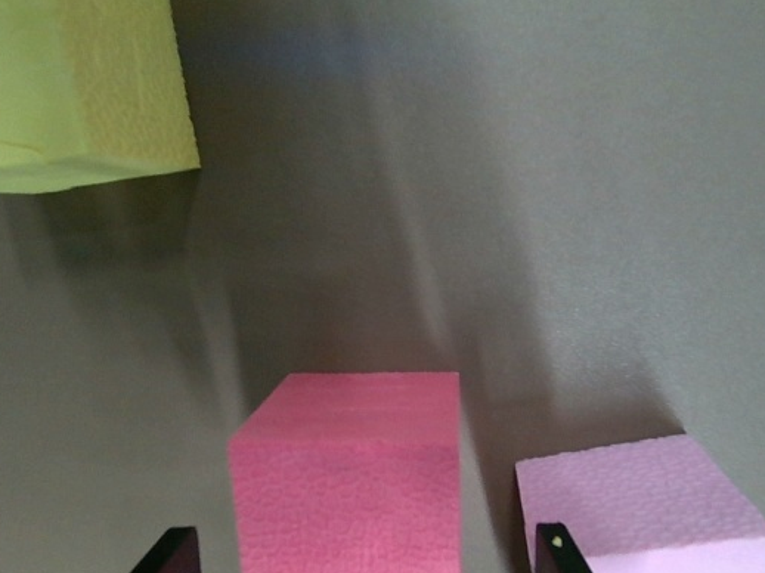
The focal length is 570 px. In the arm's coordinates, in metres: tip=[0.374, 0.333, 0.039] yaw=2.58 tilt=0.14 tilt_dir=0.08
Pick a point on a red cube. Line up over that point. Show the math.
Red cube: at (347, 505)
Where the gripper would land: (369, 532)
Offset right in the picture ≈ 0.000 m
Offset up in the picture ≈ 0.022 m
Picture right, in the arm's axes = (cos(yaw), sin(yaw)) = (cos(2.58), sin(2.58)) = (-0.846, 0.533)
Picture up, in the arm's axes = (-sin(yaw), cos(yaw)) = (-0.533, -0.846)
Move = offset right × picture right + offset up × picture up = 0.000 × (-0.846, 0.533) + 0.022 × (-0.533, -0.846) = (-0.012, -0.019) m
Goal = tip + move = (0.374, 0.333) + (-0.012, -0.019) = (0.362, 0.314) m
Distance to move = √((-0.012)² + (-0.019)²) = 0.022 m
Lined up already (within 0.02 m)? 0.022 ≥ 0.02, so no
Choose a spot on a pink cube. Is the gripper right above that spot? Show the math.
Pink cube: at (649, 522)
Where the gripper would land: (369, 532)
Offset right in the picture ≈ 0.076 m
Offset up in the picture ≈ 0.009 m
Picture right, in the arm's axes = (cos(yaw), sin(yaw)) = (cos(2.58), sin(2.58)) = (-0.846, 0.533)
Picture up, in the arm's axes = (-sin(yaw), cos(yaw)) = (-0.533, -0.846)
Move = offset right × picture right + offset up × picture up = 0.076 × (-0.846, 0.533) + 0.009 × (-0.533, -0.846) = (-0.069, 0.033) m
Goal = tip + move = (0.374, 0.333) + (-0.069, 0.033) = (0.305, 0.366) m
Distance to move = √((-0.069)² + 0.033²) = 0.076 m
Lined up (within 0.02 m)? 0.076 ≥ 0.02, so no
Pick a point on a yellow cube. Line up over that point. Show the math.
Yellow cube: at (56, 79)
Where the gripper would land: (369, 532)
Offset right in the picture ≈ -0.067 m
Offset up in the picture ≈ 0.122 m
Picture right, in the arm's axes = (cos(yaw), sin(yaw)) = (cos(2.58), sin(2.58)) = (-0.846, 0.533)
Picture up, in the arm's axes = (-sin(yaw), cos(yaw)) = (-0.533, -0.846)
Move = offset right × picture right + offset up × picture up = -0.067 × (-0.846, 0.533) + 0.122 × (-0.533, -0.846) = (-0.008, -0.139) m
Goal = tip + move = (0.374, 0.333) + (-0.008, -0.139) = (0.366, 0.194) m
Distance to move = √((-0.008)² + (-0.139)²) = 0.139 m
Lined up already (within 0.02 m)? 0.139 ≥ 0.02, so no
